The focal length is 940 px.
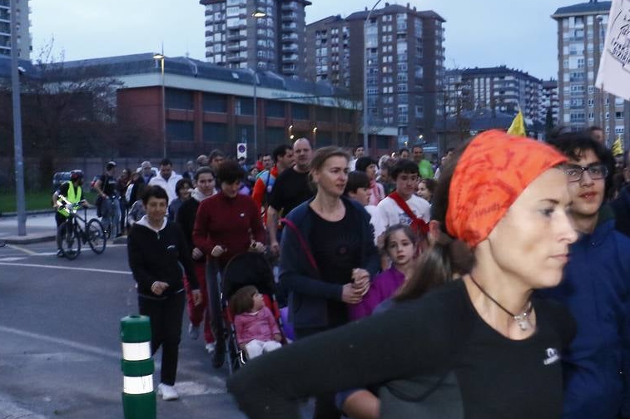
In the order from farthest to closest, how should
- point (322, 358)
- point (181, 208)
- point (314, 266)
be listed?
point (181, 208), point (314, 266), point (322, 358)

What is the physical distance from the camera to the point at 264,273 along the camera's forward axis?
820cm

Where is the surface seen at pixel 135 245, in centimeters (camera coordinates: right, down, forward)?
(-138, 28, 743)

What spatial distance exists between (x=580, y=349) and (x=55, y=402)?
5.34 meters

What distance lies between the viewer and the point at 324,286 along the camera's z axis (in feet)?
17.1

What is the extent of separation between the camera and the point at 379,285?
5372 mm

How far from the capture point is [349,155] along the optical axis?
19.9 ft

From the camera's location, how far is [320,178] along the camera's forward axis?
18.4 feet

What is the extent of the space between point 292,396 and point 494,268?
535 mm

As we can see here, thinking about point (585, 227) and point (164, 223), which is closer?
point (585, 227)

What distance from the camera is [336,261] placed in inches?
216

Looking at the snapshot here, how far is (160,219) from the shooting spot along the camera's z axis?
7.70 m

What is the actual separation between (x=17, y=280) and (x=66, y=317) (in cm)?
432

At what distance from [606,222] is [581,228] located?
0.12m

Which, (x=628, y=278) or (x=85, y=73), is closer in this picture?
(x=628, y=278)

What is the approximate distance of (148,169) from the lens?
22.9m

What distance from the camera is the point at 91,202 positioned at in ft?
140

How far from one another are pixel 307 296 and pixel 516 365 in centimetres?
334

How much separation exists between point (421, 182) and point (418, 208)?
2805mm

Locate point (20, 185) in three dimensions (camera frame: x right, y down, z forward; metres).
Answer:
(-7.42, -0.58, 24.68)

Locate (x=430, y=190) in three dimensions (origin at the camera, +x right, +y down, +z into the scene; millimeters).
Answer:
(1388, -225, 11209)

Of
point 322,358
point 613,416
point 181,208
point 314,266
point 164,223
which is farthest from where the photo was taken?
point 181,208

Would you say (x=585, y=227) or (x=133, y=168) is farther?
(x=133, y=168)
